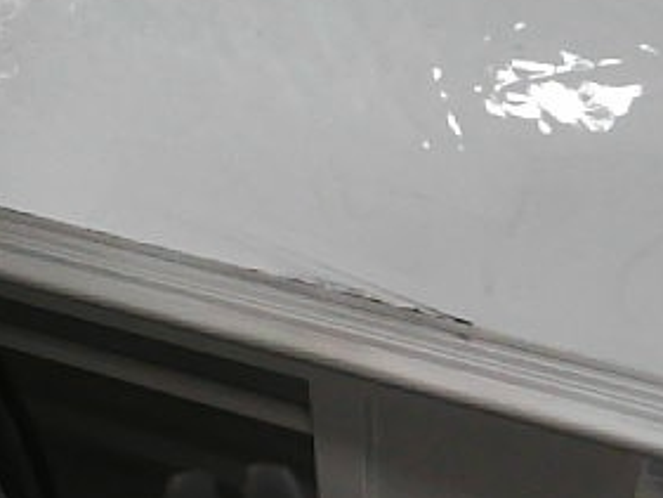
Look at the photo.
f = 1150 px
### Is distance camera to the edge rail at pixel (x=175, y=291) smaller than 100 mm? (yes/no)
No

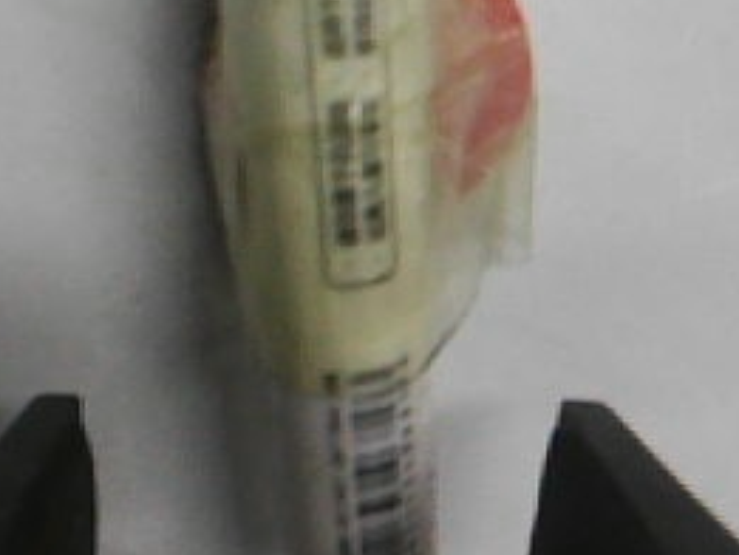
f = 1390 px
### Is distance camera to the point at (x=477, y=542) smaller than 220 mm? (yes/no)
Yes

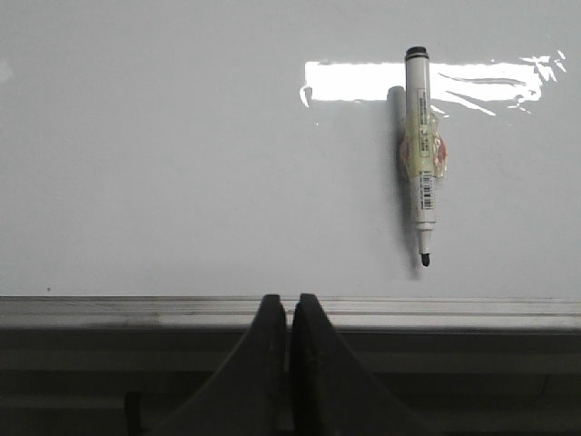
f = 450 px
### Is distance camera to the uncapped white marker at pixel (x=422, y=163) smaller than 650 mm? (yes/no)
Yes

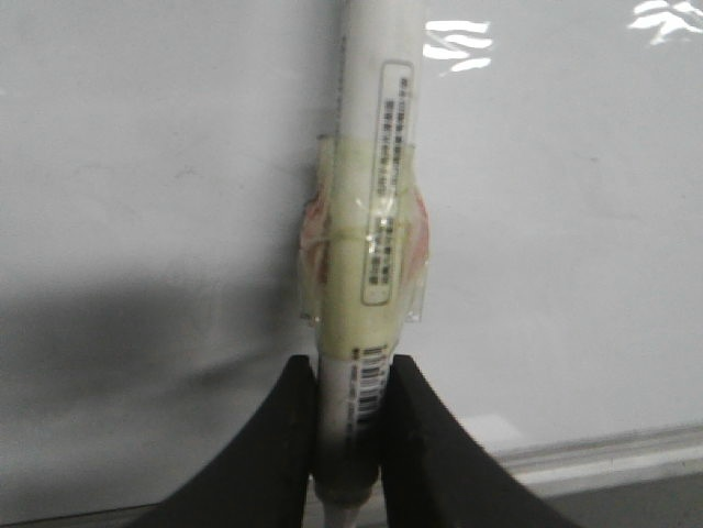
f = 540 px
### Is distance camera to the point at (x=144, y=238) smaller than 300 mm? (yes/no)
Yes

